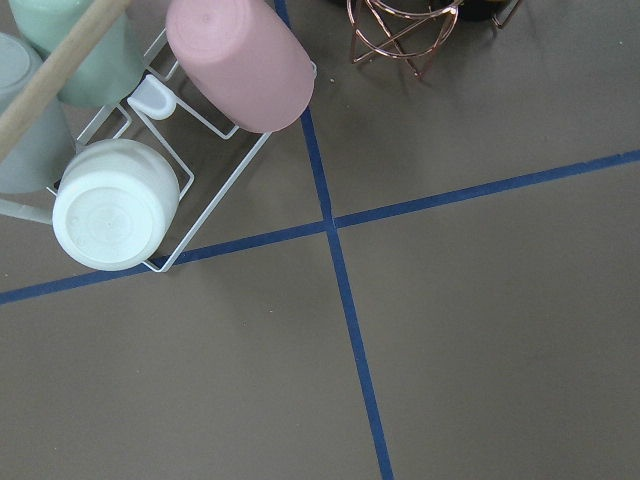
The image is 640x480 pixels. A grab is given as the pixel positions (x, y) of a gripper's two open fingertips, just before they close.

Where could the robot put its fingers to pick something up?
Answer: [[52, 177], [187, 216]]

